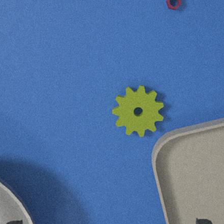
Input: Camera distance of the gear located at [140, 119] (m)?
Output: 0.30 m
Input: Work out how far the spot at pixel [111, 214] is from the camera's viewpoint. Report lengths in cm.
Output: 34 cm
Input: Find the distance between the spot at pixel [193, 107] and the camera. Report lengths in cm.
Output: 31 cm
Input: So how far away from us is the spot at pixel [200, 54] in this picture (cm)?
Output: 30 cm
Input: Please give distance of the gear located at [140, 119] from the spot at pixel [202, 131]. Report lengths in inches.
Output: 3 in
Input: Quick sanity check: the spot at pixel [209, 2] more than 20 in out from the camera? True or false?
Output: False
